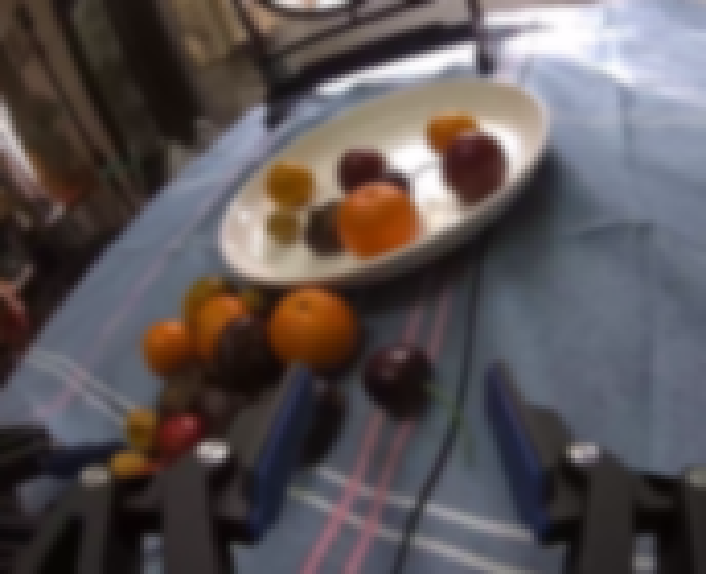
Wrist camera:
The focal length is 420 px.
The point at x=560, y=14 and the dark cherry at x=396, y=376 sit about 67.3 cm from each other.
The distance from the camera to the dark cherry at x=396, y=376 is 16.2 cm.
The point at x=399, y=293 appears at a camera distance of 22.8 cm.
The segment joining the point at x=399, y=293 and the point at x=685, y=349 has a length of 14.8 cm.
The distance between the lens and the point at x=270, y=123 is 62.1 cm.
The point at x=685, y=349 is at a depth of 12.5 cm.
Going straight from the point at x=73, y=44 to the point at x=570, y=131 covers 222.2 cm.
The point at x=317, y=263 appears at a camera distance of 27.2 cm.
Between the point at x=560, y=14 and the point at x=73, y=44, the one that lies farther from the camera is the point at x=73, y=44.
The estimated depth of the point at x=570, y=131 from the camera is 26.9 cm.
